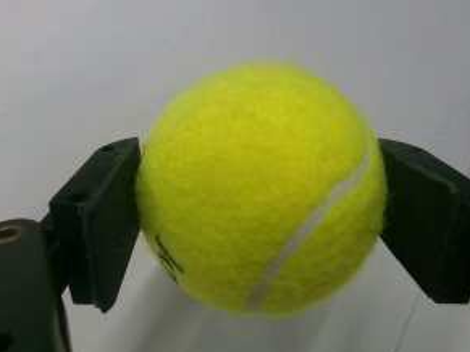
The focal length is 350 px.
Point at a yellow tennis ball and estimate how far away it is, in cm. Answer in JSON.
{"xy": [260, 180], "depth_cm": 8.1}
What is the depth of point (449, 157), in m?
0.186
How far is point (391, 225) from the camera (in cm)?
10.1
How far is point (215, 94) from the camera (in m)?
0.089
